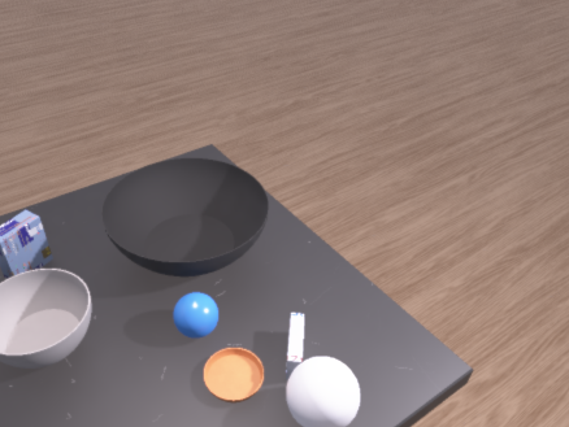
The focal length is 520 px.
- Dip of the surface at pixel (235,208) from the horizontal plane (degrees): 48
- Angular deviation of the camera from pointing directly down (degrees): 51
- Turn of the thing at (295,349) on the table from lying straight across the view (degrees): 86
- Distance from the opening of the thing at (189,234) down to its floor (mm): 64
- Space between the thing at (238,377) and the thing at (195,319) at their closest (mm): 22
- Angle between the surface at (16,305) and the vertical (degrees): 27
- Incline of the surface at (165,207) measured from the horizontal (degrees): 45
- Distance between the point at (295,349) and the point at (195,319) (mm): 106
